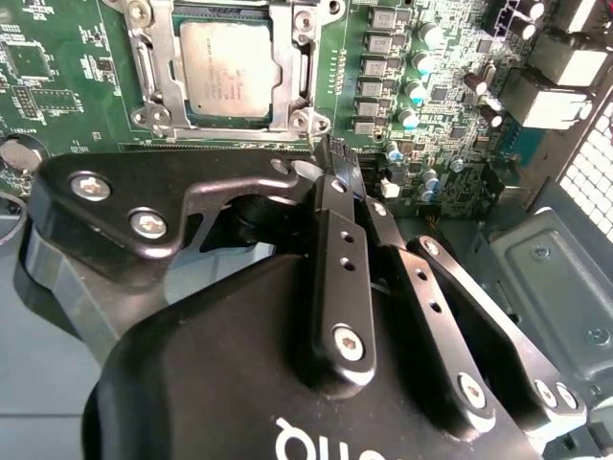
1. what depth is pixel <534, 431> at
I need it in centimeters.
8.4 centimeters
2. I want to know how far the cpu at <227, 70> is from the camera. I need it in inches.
6.9 inches
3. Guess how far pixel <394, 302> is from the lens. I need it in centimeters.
9.7 centimeters
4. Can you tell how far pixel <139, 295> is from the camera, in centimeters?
7.3 centimeters
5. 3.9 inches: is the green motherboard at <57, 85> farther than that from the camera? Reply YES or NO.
YES
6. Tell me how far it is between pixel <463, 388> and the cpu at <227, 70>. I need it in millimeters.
160 millimeters
